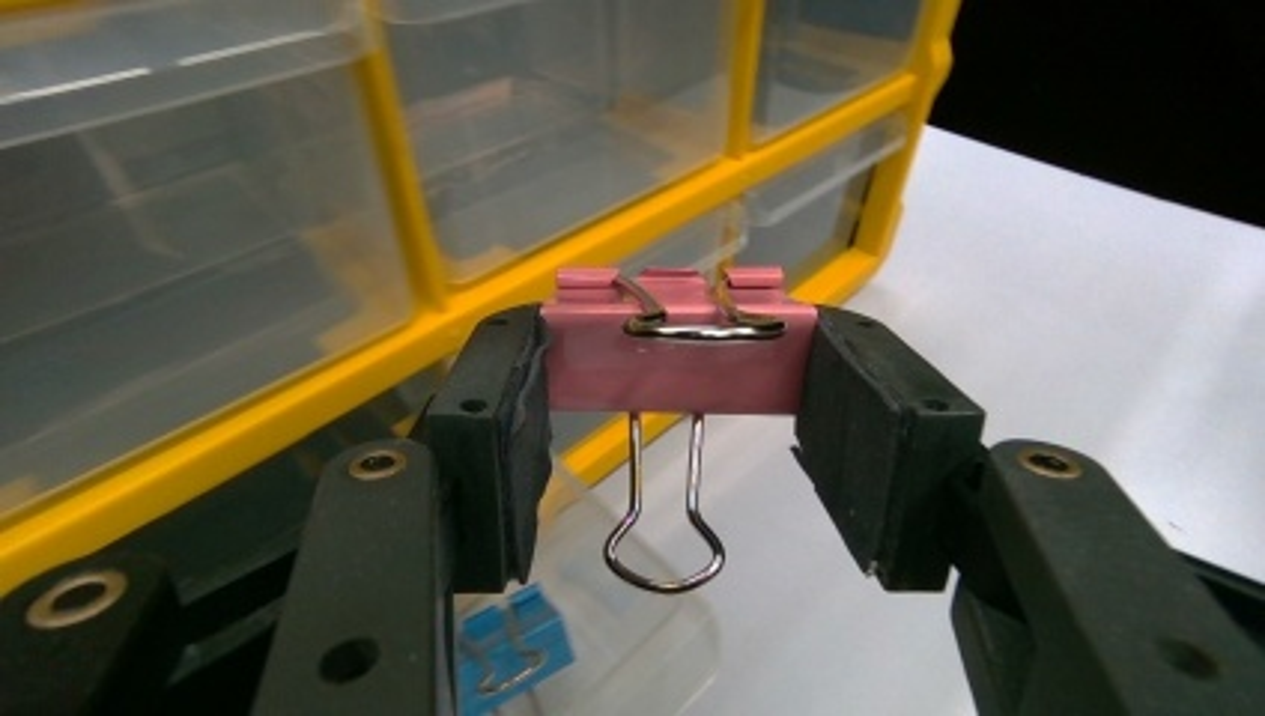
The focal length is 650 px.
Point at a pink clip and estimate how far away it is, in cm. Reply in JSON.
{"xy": [616, 371], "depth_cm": 9.9}
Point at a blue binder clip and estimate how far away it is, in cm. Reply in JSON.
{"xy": [523, 645], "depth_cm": 17.7}
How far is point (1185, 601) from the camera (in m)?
0.053
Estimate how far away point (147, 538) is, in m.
0.146
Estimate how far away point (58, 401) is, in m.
0.121
